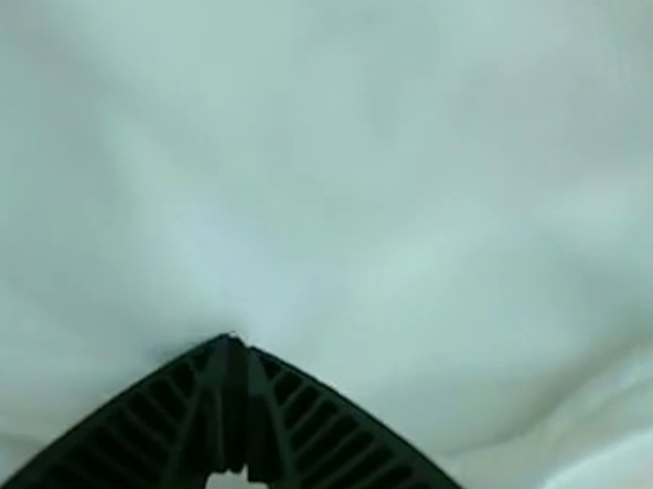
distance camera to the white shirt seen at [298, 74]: 13 centimetres
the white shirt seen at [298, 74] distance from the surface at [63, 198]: 4 centimetres
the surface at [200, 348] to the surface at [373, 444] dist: 3 centimetres
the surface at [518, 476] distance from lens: 15 centimetres
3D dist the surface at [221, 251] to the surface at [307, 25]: 4 centimetres
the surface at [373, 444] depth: 11 centimetres
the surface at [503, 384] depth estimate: 14 centimetres
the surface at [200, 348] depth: 13 centimetres
